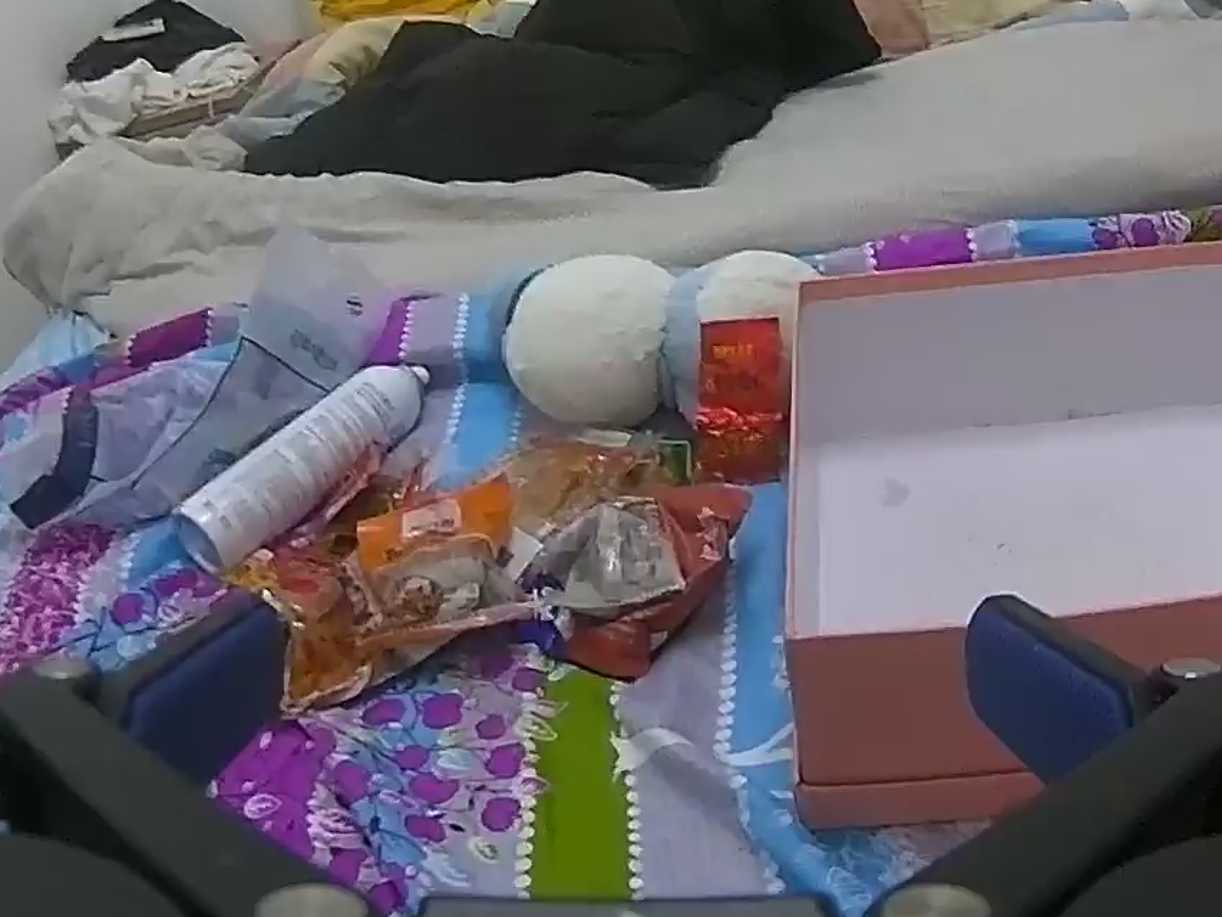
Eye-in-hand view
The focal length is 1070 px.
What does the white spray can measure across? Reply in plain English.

Best guess: 2.4 in.

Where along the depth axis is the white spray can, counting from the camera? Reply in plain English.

The depth is 27.8 in.

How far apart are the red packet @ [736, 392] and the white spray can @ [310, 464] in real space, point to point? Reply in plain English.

Best guess: 11.5 in.

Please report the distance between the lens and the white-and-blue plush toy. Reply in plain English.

Roughly 27.5 in.

